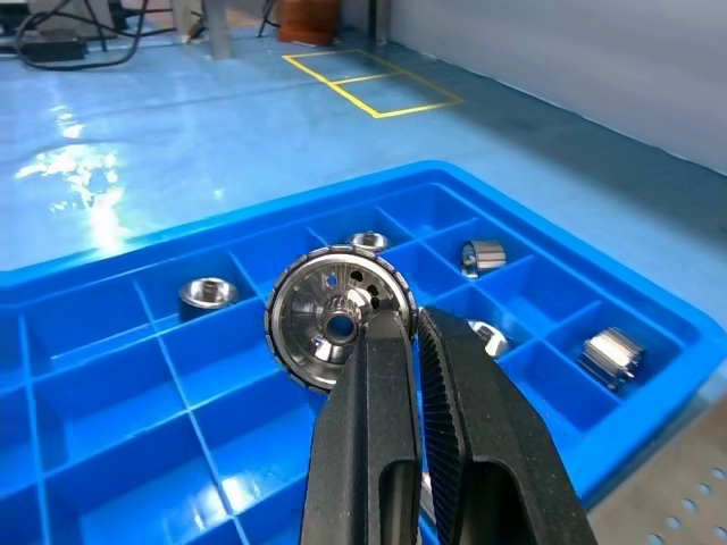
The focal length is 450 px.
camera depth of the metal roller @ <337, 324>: 10.9 centimetres.
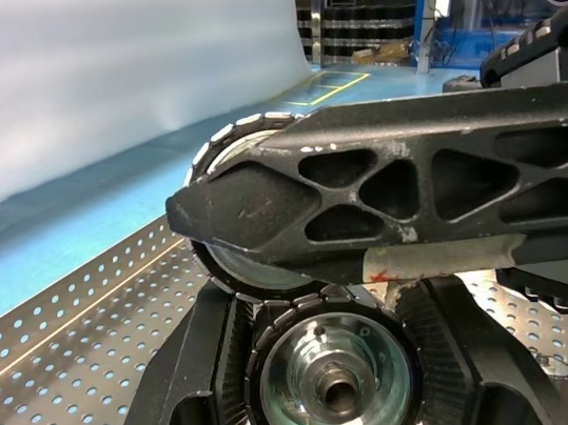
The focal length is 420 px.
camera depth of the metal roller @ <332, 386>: 7.2 centimetres.
